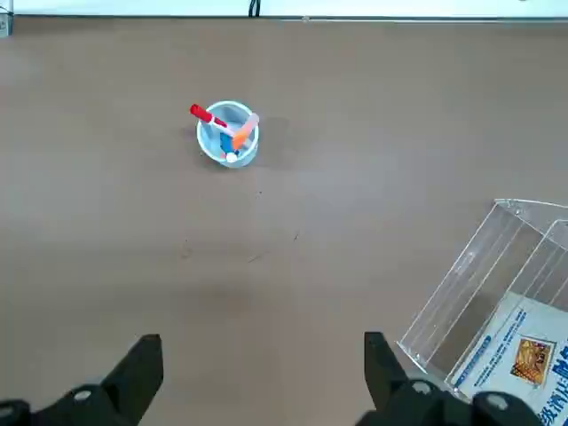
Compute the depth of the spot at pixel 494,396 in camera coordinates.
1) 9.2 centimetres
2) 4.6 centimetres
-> 1)
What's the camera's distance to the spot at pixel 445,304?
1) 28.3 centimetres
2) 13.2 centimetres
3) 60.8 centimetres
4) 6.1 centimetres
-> 3)
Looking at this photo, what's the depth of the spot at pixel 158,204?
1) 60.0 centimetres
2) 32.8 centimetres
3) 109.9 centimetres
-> 1)
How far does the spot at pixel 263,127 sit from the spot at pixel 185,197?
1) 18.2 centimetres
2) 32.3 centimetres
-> 1)
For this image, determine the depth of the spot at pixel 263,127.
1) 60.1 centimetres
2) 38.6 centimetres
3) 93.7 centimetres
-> 1)
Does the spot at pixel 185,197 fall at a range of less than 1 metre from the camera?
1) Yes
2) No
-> 1)
